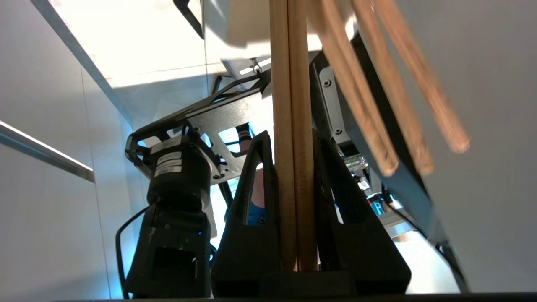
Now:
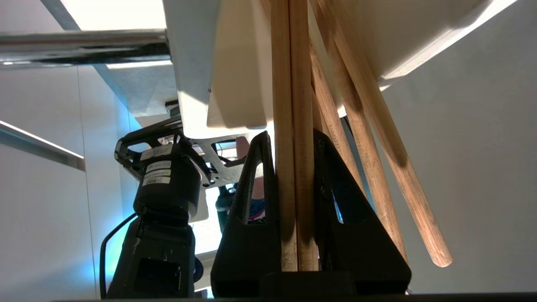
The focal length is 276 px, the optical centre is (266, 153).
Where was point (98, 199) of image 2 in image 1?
[108, 211]
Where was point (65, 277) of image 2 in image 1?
[80, 285]
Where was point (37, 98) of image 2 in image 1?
[47, 111]
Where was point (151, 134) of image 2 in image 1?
[160, 127]
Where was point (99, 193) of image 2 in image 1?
[108, 205]
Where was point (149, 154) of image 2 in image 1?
[159, 147]
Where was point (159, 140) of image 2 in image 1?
[168, 132]
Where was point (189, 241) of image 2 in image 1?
[205, 227]
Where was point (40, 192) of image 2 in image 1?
[52, 199]
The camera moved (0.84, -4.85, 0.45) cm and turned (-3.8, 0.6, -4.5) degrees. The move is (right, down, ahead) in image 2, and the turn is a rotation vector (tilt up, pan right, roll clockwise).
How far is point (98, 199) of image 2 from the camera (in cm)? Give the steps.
In image 1: (108, 211)
Lens distortion: small
Corrected for the turn = (108, 211) rotated by (3.8, -0.6, 4.5) degrees = (102, 180)
Parallax in y = 180 - 199 = -19 px
Pixels from centre = 180 - 153 = 27 px
Depth = (focal length * move down - pixels from centre * move ahead) / parallax = (276 * (-4.85) - 27 * 0.45) / (-19) = (-1338.6 - 12.15) / (-19) = -1350.75 / (-19) = 71.1 cm
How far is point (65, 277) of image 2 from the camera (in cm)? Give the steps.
In image 1: (80, 285)
Lens distortion: small
Corrected for the turn = (80, 285) rotated by (3.8, -0.6, 4.5) degrees = (72, 249)
Parallax in y = 249 - 277 = -28 px
Pixels from centre = 249 - 153 = 96 px
Depth = (focal length * move down - pixels from centre * move ahead) / parallax = (276 * (-4.85) - 96 * 0.45) / (-28) = (-1338.6 - 43.2) / (-28) = -1381.8 / (-28) = 49.4 cm
